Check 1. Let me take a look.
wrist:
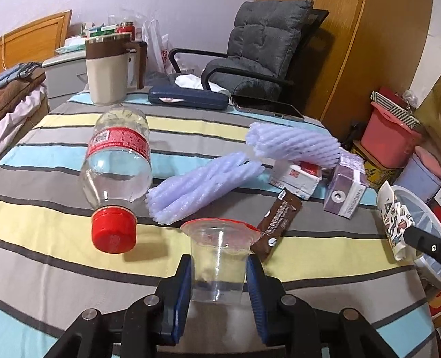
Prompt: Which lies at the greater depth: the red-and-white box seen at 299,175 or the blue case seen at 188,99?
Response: The blue case, by depth.

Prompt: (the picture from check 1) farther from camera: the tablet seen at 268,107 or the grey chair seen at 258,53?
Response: The grey chair is deeper.

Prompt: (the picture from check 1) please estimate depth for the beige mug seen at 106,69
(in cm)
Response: Close to 28.7 cm.

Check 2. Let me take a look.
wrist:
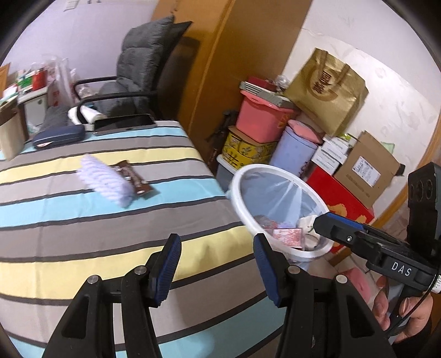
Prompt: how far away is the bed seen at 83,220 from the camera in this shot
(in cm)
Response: 16.1 cm, roughly.

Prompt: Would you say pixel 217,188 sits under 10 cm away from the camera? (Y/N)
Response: N

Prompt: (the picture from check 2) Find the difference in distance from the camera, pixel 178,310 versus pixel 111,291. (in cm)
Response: Pixel 178,310 is 7.2 cm farther back.

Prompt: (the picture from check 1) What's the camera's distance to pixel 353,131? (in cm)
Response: Looks like 73.1 cm.

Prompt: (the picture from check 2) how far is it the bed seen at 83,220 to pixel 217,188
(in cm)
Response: Roughly 21.1 cm in a straight line.

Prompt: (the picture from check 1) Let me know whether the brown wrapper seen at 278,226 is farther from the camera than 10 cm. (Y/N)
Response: Y

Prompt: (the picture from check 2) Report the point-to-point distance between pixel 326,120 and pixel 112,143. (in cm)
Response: About 72.2 cm.

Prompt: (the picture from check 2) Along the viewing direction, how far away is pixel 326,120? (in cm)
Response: It's roughly 53.5 cm from the lens.

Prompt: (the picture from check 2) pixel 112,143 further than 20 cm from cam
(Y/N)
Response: Y

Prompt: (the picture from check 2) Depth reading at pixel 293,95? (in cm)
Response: Maybe 60.5 cm.

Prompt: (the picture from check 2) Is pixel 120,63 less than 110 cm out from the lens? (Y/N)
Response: Y

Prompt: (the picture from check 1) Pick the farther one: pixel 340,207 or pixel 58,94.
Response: Pixel 58,94, it's more distant.

